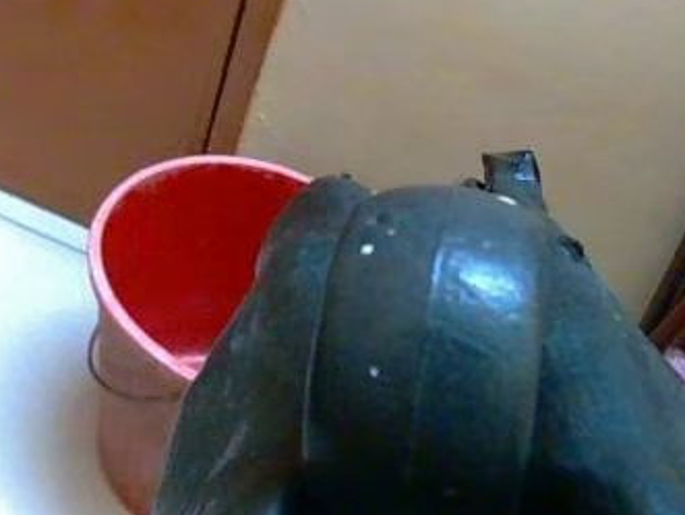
pixel (5, 61) camera distance	34.8 inches
spatial distance pixel (301, 307) to pixel (5, 61)	36.2 inches
distance from pixel (214, 110) to pixel (176, 98)	1.6 inches
camera depth of pixel (301, 307)	2.6 inches
more remote of pixel (158, 360) and pixel (214, 110)	pixel (214, 110)
Euclidean pixel (108, 360)–pixel (158, 360)	3.7 inches
